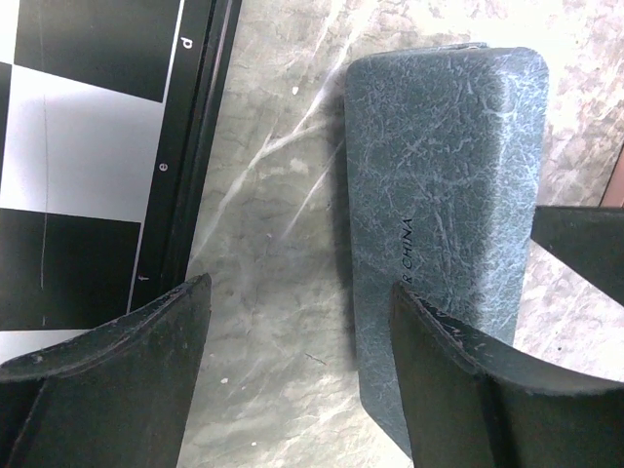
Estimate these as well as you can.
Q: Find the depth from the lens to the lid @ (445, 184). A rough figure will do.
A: 12 cm.
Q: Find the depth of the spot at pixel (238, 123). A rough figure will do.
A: 15 cm.
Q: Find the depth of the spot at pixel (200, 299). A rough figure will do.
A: 14 cm.
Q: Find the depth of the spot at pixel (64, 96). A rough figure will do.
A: 11 cm.
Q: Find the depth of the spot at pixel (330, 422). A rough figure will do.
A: 23 cm.
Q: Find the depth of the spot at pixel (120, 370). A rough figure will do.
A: 8 cm.
